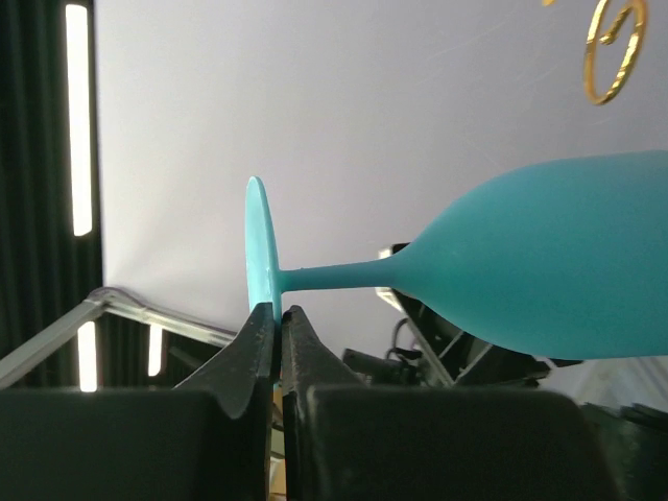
| the surface at [287, 279] camera distance | 14.8 cm |
| the surface at [367, 273] distance to camera | 15.7 cm |
| camera-nearest of the surface at [261, 32] and the surface at [622, 193] | The surface at [622, 193] |
| measured depth of the surface at [377, 143] | 70.8 cm |
| the surface at [622, 193] distance from the surface at [233, 365] | 14.1 cm |
| camera-to-surface at [233, 365] distance | 8.8 cm |
| the surface at [480, 68] distance from lens | 64.5 cm |
